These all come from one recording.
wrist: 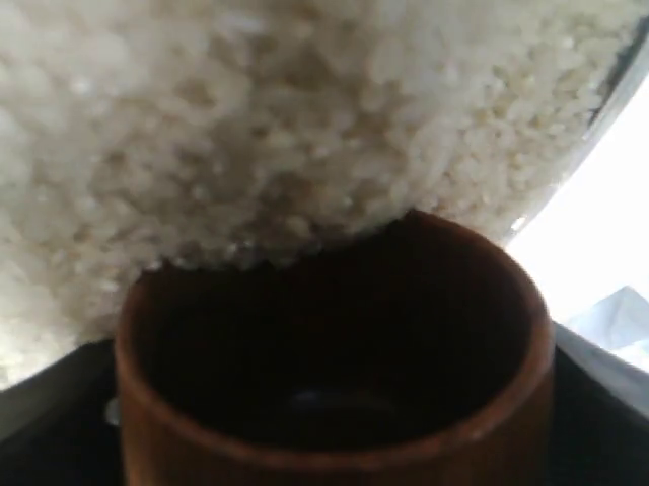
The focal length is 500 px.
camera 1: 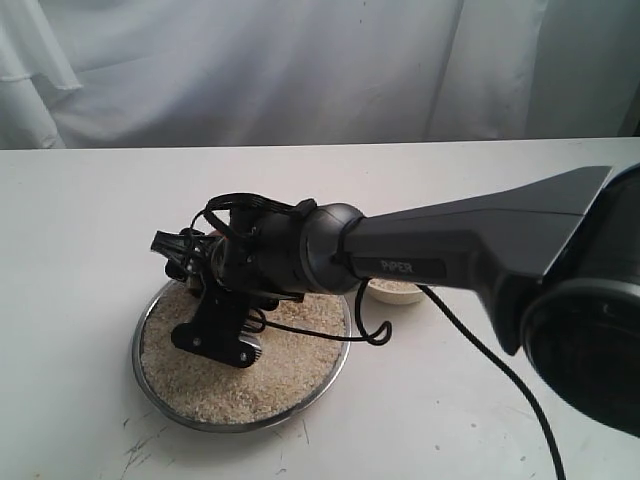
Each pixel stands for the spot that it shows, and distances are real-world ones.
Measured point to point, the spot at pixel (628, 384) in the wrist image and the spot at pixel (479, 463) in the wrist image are 28 mm apart.
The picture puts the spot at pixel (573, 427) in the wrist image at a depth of 83 mm.
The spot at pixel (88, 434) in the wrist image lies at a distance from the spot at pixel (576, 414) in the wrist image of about 78 mm.
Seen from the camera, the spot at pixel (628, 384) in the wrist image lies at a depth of 76 mm.
